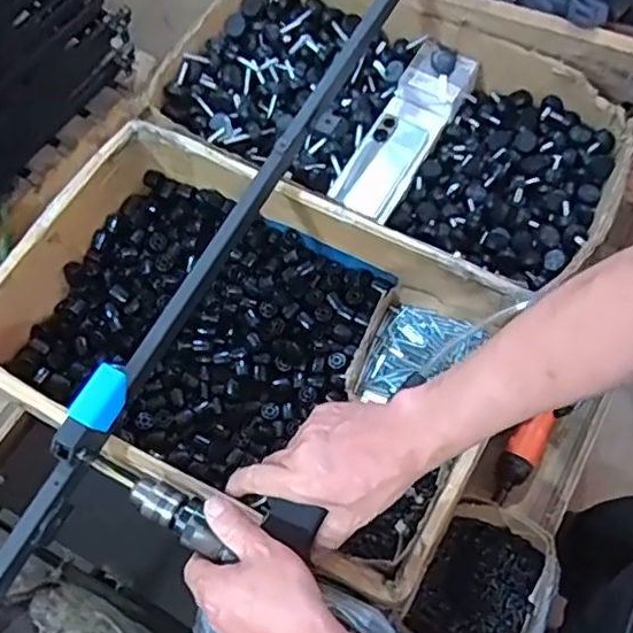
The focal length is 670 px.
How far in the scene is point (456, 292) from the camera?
0.77 meters

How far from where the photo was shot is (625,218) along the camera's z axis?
102.4 centimetres

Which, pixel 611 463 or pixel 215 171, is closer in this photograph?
pixel 215 171

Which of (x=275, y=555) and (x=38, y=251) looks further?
(x=38, y=251)

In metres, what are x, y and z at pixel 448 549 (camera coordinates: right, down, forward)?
(0.151, 0.267, 0.756)

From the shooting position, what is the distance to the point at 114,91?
1882mm

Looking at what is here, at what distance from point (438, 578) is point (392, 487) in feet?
0.90

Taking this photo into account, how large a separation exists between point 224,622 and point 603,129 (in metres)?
0.74

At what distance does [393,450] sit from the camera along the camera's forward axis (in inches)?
20.51

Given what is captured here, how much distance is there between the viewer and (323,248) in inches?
33.37

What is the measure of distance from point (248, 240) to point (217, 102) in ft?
0.79

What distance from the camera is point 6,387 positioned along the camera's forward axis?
66.9 centimetres

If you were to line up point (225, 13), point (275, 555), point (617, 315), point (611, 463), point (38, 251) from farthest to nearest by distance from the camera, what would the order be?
point (611, 463) → point (225, 13) → point (38, 251) → point (275, 555) → point (617, 315)

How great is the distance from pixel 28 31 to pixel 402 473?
191.8 cm

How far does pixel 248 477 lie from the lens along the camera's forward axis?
54.3cm

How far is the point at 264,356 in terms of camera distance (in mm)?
822

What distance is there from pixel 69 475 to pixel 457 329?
0.47 meters

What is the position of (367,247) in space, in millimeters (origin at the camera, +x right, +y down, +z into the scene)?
(59, -80, 783)

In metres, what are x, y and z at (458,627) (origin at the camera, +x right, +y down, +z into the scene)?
(0.153, 0.335, 0.707)

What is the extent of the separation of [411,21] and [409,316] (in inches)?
17.29

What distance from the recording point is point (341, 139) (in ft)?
3.05

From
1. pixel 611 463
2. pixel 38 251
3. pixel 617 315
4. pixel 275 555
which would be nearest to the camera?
pixel 617 315

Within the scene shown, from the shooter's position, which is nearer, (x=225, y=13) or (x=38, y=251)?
(x=38, y=251)
